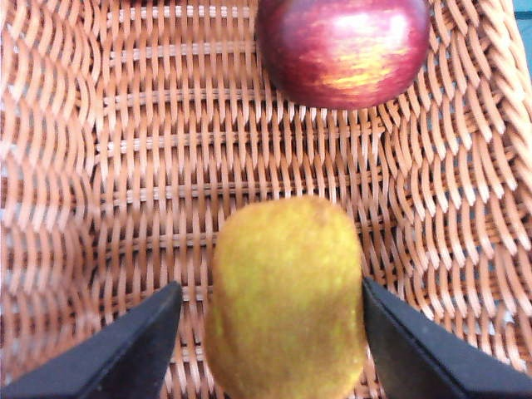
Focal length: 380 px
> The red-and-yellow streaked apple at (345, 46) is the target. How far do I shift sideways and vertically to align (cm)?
Right by 2.4 cm and up by 7.5 cm
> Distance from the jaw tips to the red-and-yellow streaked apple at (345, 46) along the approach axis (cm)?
About 3.5 cm
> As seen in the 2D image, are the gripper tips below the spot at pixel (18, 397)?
No
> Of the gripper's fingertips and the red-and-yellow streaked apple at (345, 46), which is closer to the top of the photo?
The red-and-yellow streaked apple at (345, 46)
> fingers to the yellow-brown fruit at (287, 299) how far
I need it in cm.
About 1.4 cm
